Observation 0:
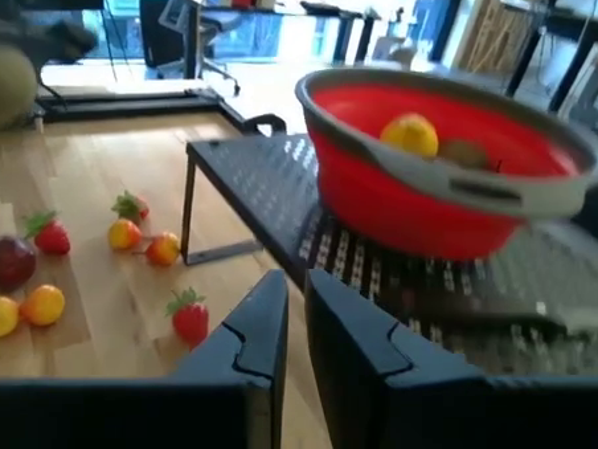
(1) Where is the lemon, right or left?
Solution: Right
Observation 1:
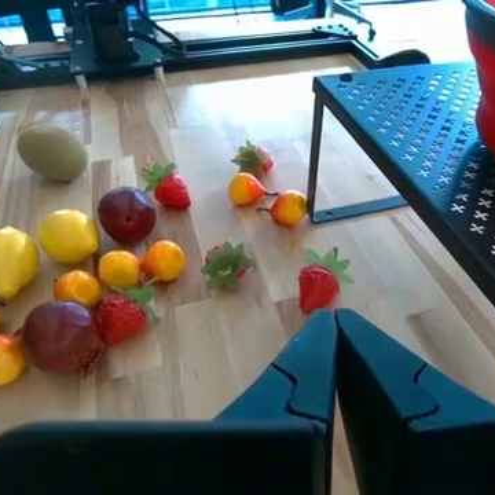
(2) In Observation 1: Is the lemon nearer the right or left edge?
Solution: Left
